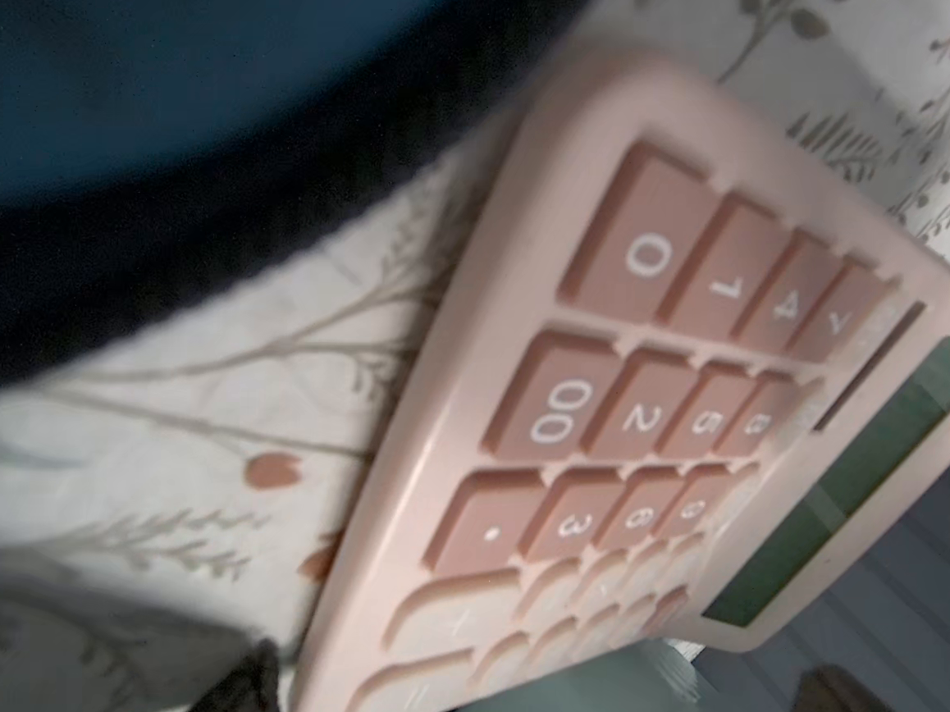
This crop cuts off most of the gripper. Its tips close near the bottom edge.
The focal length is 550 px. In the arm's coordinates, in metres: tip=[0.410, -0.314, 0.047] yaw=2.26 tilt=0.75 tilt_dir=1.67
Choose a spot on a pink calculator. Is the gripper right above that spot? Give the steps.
Pink calculator: pixel (711, 367)
Going straight down, the gripper lands at: (483, 627)
Gap right in the image ≈ 0.043 m
Gap up in the image ≈ 0.041 m
Image right, in the arm's axes = (cos(yaw), sin(yaw)) = (cos(2.26), sin(2.26)) = (-0.636, 0.772)
Image up, in the arm's axes = (-sin(yaw), cos(yaw)) = (-0.772, -0.636)
Move = gap right × image right + gap up × image up = 0.043 × (-0.636, 0.772) + 0.041 × (-0.772, -0.636) = (-0.059, 0.007) m
Target = tip + move = (0.410, -0.314) + (-0.059, 0.007) = (0.351, -0.307) m
Distance to move = √((-0.059)² + 0.007²) = 0.059 m
Lined up (within 0.02 m)? 0.059 ≥ 0.02, so no
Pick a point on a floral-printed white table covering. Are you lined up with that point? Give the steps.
Floral-printed white table covering: pixel (11, 578)
Going straight down, the gripper lands at: (483, 627)
Gap right in the image ≈ -0.042 m
Gap up in the image ≈ 0.049 m
Image right, in the arm's axes = (cos(yaw), sin(yaw)) = (cos(2.26), sin(2.26)) = (-0.636, 0.772)
Image up, in the arm's axes = (-sin(yaw), cos(yaw)) = (-0.772, -0.636)
Move = gap right × image right + gap up × image up = -0.042 × (-0.636, 0.772) + 0.049 × (-0.772, -0.636) = (-0.011, -0.064) m
Target = tip + move = (0.410, -0.314) + (-0.011, -0.064) = (0.399, -0.378) m
Distance to move = √((-0.011)² + (-0.064)²) = 0.065 m
Lined up (within 0.02 m)? 0.065 ≥ 0.02, so no
